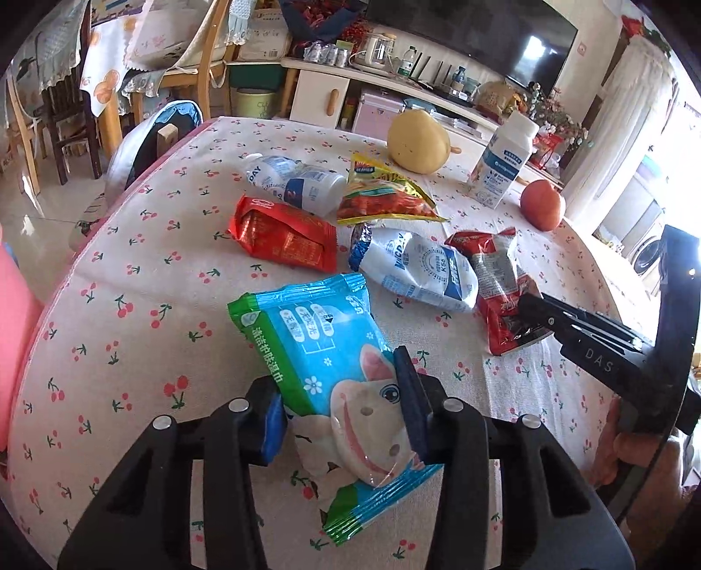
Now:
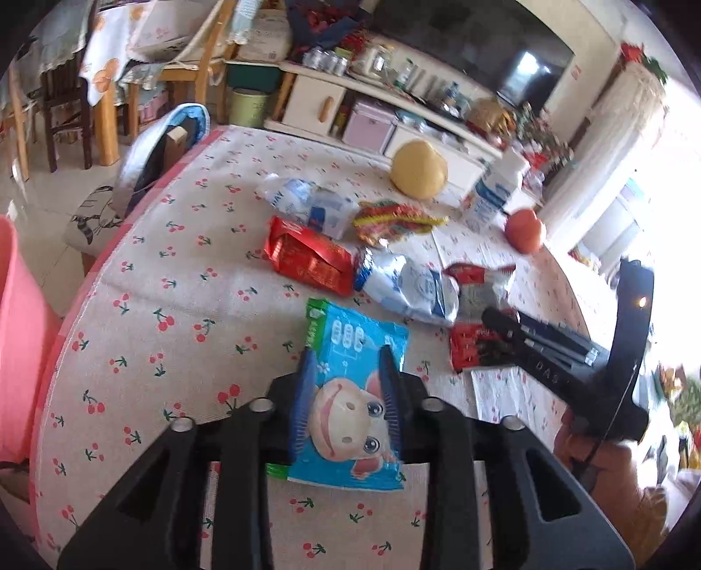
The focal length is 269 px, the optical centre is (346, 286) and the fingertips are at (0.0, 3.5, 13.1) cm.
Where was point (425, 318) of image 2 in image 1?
[435, 300]
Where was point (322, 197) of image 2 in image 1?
[304, 171]
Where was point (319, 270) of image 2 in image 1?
[296, 246]
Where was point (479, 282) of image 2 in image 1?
[489, 251]
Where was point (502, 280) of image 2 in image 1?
[510, 244]
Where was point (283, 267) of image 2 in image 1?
[256, 248]
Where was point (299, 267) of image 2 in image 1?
[274, 246]
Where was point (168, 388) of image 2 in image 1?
[119, 377]
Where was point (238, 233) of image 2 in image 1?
[210, 215]
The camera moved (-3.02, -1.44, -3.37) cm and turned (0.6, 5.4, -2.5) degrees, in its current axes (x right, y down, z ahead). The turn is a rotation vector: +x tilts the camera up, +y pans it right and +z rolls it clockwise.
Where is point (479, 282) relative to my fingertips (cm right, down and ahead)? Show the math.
In image 1: (489, 251)
Lens distortion: noticeable, but triangulation still works here
Without the rotation = (489, 251) rotated by (-0.6, -5.4, 2.5) degrees = (459, 261)
Disparity in y = 261 - 282 = -21 px
Pixels from centre = 261 - 286 = -25 px
Depth = (focal length * move down - pixels from centre * move ahead) / disparity = (269 * (-1.44) - (-25) * (-3.37)) / (-21) = (-387.36 - 84.25) / (-21) = -471.61 / (-21) = 22.5 cm
Right of the camera: about 12.2 cm
Down from the camera: about -0.4 cm
Offset = (right, down, depth) - fingertips = (12.2, -0.4, 22.5) - (0.0, 3.5, 13.1) = (12.2, -3.9, 9.4) cm
Is that point where the fingertips would close? no
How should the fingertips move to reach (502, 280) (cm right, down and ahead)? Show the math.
In image 1: (510, 244)
Lens distortion: too large to triangulate
Depth: about 22.1 cm
Right of the camera: about 14.6 cm
Down from the camera: about -0.6 cm
Offset = (right, down, depth) - fingertips = (14.6, -0.6, 22.1) - (0.0, 3.5, 13.1) = (14.6, -4.1, 9.0) cm
Is that point where the fingertips would close? no
